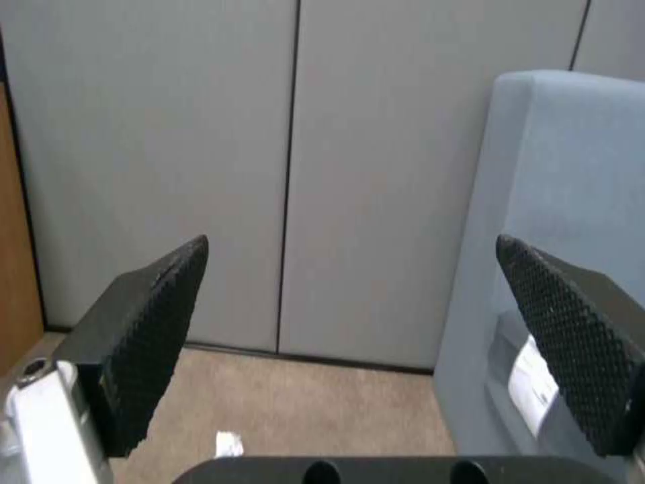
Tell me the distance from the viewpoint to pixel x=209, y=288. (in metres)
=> About 0.813 metres from the camera.
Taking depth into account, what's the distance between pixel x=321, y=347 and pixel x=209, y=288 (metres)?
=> About 0.308 metres.
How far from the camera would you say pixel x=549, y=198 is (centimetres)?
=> 55.6 centimetres or so.
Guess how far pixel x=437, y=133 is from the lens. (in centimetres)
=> Roughly 70.8 centimetres from the viewpoint.
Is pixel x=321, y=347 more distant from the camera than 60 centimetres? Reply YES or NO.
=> YES
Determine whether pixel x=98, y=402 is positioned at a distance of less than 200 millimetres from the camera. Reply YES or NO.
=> YES
